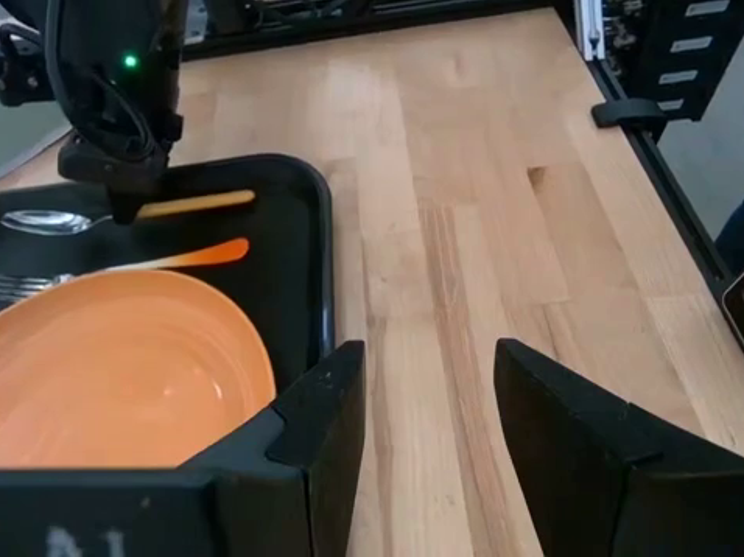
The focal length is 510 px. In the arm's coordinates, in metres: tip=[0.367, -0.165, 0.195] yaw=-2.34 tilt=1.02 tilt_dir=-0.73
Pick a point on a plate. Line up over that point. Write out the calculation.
Plate: at (112, 372)
Spot straight below the gripper: (434, 547)
Error right in the image: about -0.210 m
Error up in the image: about 0.109 m
Image right, in the arm's axes = (cos(yaw), sin(yaw)) = (cos(-2.34), sin(-2.34)) = (-0.696, -0.718)
Image up, in the arm's axes = (-sin(yaw), cos(yaw)) = (0.718, -0.696)
Move = error right * image right + error up * image up = -0.210 * (-0.696, -0.718) + 0.109 * (0.718, -0.696) = (0.224, 0.075) m
New position = tip + move = (0.367, -0.165) + (0.224, 0.075) = (0.591, -0.090) m
Length of the move = sqrt(0.224^2 + 0.075^2) = 0.236 m
Lined up already (within 0.02 m)? 0.236 >= 0.02, so no
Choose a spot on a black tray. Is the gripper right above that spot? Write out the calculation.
Black tray: at (279, 282)
Spot straight below the gripper: (434, 547)
Error right in the image: about -0.103 m
Error up in the image: about 0.176 m
Image right, in the arm's axes = (cos(yaw), sin(yaw)) = (cos(-2.34), sin(-2.34)) = (-0.696, -0.718)
Image up, in the arm's axes = (-sin(yaw), cos(yaw)) = (0.718, -0.696)
Move = error right * image right + error up * image up = -0.103 * (-0.696, -0.718) + 0.176 * (0.718, -0.696) = (0.198, -0.049) m
New position = tip + move = (0.367, -0.165) + (0.198, -0.049) = (0.565, -0.214) m
Length of the move = sqrt(0.198^2 + (-0.049)^2) = 0.204 m
Lined up (within 0.02 m)? 0.204 >= 0.02, so no
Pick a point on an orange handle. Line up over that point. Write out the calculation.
Orange handle: at (228, 252)
Spot straight below the gripper: (434, 547)
Error right in the image: about -0.147 m
Error up in the image: about 0.206 m
Image right, in the arm's axes = (cos(yaw), sin(yaw)) = (cos(-2.34), sin(-2.34)) = (-0.696, -0.718)
Image up, in the arm's axes = (-sin(yaw), cos(yaw)) = (0.718, -0.696)
Move = error right * image right + error up * image up = -0.147 * (-0.696, -0.718) + 0.206 * (0.718, -0.696) = (0.250, -0.038) m
New position = tip + move = (0.367, -0.165) + (0.250, -0.038) = (0.617, -0.203) m
Length of the move = sqrt(0.250^2 + (-0.038)^2) = 0.253 m
Lined up already (within 0.02 m)? 0.253 >= 0.02, so no
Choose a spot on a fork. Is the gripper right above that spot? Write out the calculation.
Fork: at (2, 287)
Spot straight below the gripper: (434, 547)
Error right in the image: about -0.332 m
Error up in the image: about 0.192 m
Image right, in the arm's axes = (cos(yaw), sin(yaw)) = (cos(-2.34), sin(-2.34)) = (-0.696, -0.718)
Image up, in the arm's axes = (-sin(yaw), cos(yaw)) = (0.718, -0.696)
Move = error right * image right + error up * image up = -0.332 * (-0.696, -0.718) + 0.192 * (0.718, -0.696) = (0.369, 0.105) m
New position = tip + move = (0.367, -0.165) + (0.369, 0.105) = (0.736, -0.060) m
Length of the move = sqrt(0.369^2 + 0.105^2) = 0.384 m
Lined up (within 0.02 m)? 0.384 >= 0.02, so no
